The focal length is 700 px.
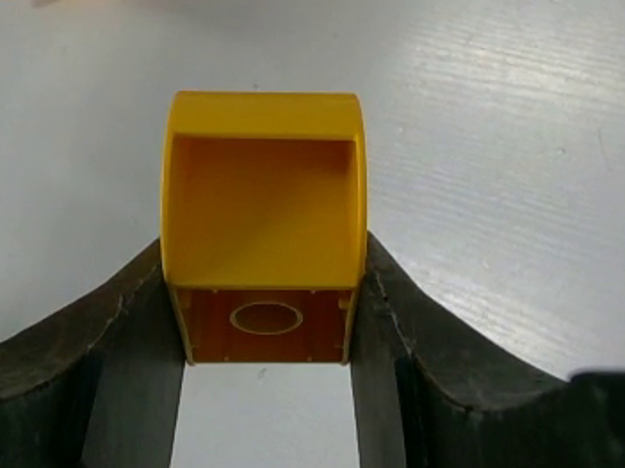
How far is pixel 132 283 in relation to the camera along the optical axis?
11.0cm

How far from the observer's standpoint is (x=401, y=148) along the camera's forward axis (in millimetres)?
383

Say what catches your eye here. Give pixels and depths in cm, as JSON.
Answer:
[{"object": "orange-yellow brick", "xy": [262, 191], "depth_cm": 12.8}]

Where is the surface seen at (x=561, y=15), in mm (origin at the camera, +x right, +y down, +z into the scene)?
(120, -106, 330)

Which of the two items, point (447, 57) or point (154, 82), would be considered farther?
point (154, 82)

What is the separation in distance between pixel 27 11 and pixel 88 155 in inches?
6.04

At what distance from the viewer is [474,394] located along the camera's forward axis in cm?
6.9

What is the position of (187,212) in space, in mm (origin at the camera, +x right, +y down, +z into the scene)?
(-23, -4, 127)

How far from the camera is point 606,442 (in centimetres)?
3.4

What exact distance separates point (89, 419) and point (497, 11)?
1.061 feet

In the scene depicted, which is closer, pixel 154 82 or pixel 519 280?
pixel 519 280

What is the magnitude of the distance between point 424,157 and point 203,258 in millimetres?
266

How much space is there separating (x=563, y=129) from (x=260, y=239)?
0.250 m

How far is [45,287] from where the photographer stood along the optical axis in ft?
1.875

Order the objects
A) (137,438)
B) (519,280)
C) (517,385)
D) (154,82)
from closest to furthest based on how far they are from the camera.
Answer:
(517,385) < (137,438) < (519,280) < (154,82)

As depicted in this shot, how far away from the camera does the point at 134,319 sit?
0.098 metres

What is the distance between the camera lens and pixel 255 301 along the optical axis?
0.134 meters

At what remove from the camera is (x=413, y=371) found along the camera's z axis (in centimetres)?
7.8
